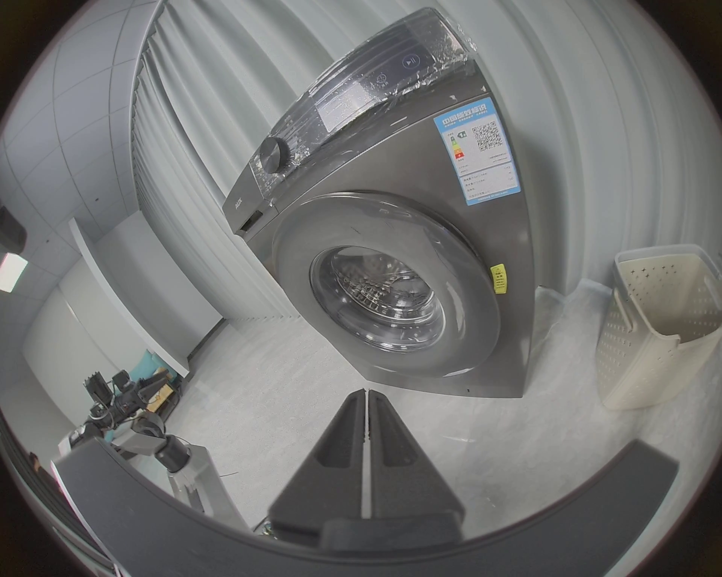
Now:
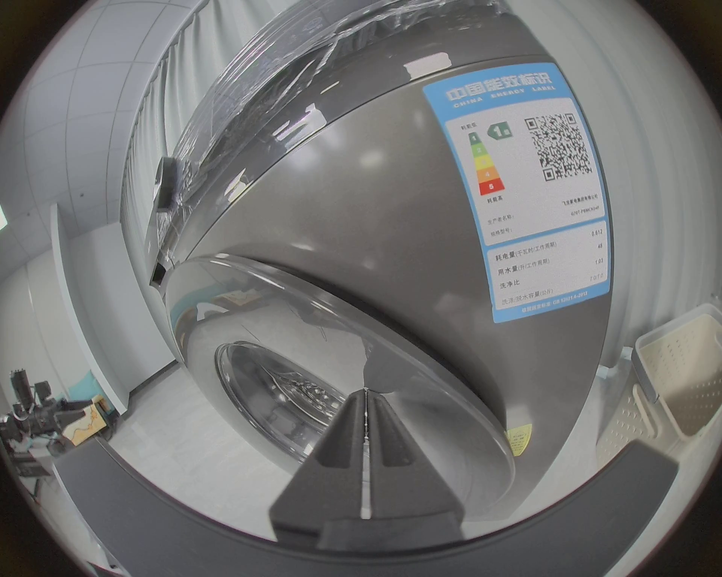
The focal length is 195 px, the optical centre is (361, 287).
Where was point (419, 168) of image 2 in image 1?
[438, 145]
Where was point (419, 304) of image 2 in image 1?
[443, 195]
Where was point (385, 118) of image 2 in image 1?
[424, 126]
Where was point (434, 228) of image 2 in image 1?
[445, 166]
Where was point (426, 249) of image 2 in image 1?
[443, 174]
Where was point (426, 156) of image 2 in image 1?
[440, 141]
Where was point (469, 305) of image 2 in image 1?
[462, 194]
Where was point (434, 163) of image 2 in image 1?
[443, 143]
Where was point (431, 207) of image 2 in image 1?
[443, 159]
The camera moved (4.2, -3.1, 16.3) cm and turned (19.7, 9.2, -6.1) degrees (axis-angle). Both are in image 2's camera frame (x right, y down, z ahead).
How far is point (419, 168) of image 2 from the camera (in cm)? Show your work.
Same point in image 1: (438, 145)
Lens distortion: too large to triangulate
Estimated depth ≈ 6.9 cm
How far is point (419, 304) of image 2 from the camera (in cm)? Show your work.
Same point in image 1: (443, 195)
Lens distortion: too large to triangulate
Estimated depth ≈ 9.0 cm
